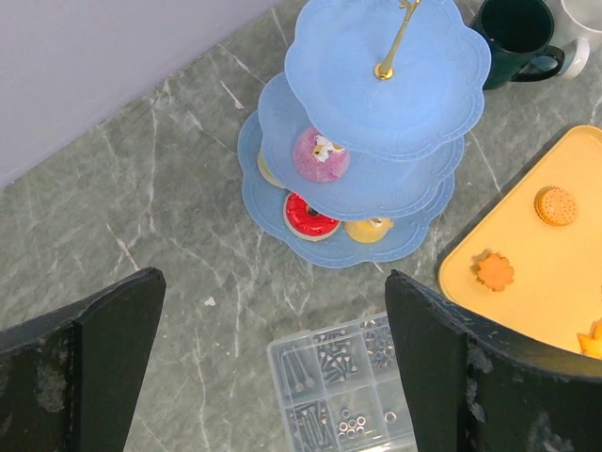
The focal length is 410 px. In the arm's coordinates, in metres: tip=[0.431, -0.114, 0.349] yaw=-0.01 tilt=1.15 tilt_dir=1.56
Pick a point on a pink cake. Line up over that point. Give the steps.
Pink cake: pixel (321, 154)
Spot straight below the gripper: (279, 318)
Error right in the picture ≈ 0.037 m
Error up in the picture ≈ 0.138 m
Picture right, in the arm's axes = (cos(yaw), sin(yaw)) = (cos(-0.01), sin(-0.01)) = (1.000, -0.010)
Picture up, in the arm's axes = (-sin(yaw), cos(yaw)) = (0.010, 1.000)
Move = error right · picture right + error up · picture up = 0.037 · (1.000, -0.010) + 0.138 · (0.010, 1.000) = (0.038, 0.138) m
Target = tip + move = (0.431, -0.114) + (0.038, 0.138) = (0.469, 0.024) m
Length of the move = √(0.038² + 0.138²) = 0.143 m
Lined up before moving (within 0.02 m)? 0.143 ≥ 0.02, so no
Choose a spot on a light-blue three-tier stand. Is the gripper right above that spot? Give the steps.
Light-blue three-tier stand: pixel (381, 94)
Spot straight below the gripper: (279, 318)
Error right in the picture ≈ 0.076 m
Error up in the picture ≈ 0.159 m
Picture right, in the arm's axes = (cos(yaw), sin(yaw)) = (cos(-0.01), sin(-0.01)) = (1.000, -0.010)
Picture up, in the arm's axes = (-sin(yaw), cos(yaw)) = (0.010, 1.000)
Move = error right · picture right + error up · picture up = 0.076 · (1.000, -0.010) + 0.159 · (0.010, 1.000) = (0.078, 0.158) m
Target = tip + move = (0.431, -0.114) + (0.078, 0.158) = (0.509, 0.044) m
Length of the move = √(0.078² + 0.158²) = 0.176 m
Lined up (within 0.02 m)? 0.176 ≥ 0.02, so no
